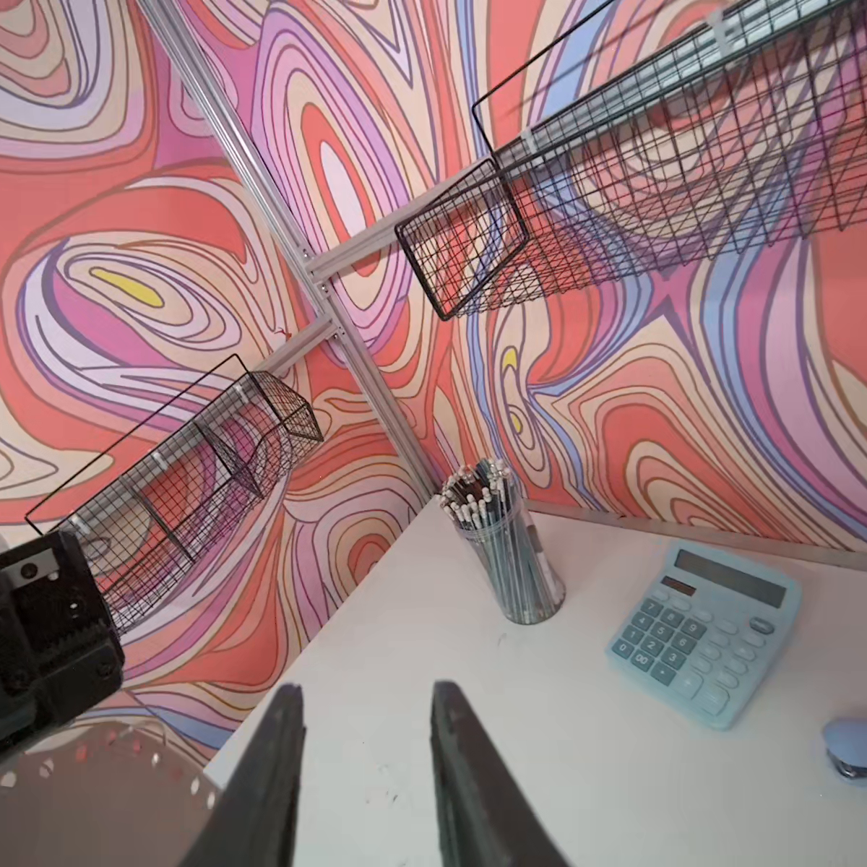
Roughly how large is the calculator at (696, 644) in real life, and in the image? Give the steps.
Actual size: about 15.4 cm
Edge pixels: (662, 699), (749, 560)
Size in the image = sqrt((749 - 662)^2 + (699 - 560)^2) = 164 px
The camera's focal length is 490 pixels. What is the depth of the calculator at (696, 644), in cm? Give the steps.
Distance from the camera = focal length * actual size / size in the image = 490 * 15.4 / 164 = 46.0 cm
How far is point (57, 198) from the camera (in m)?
0.662
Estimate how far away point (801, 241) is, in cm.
38.7
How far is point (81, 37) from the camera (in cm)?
67.8
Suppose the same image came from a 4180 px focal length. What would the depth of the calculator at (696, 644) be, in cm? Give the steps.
Distance from the camera = focal length * actual size / size in the image = 4180 * 15.4 / 164 = 392.5 cm
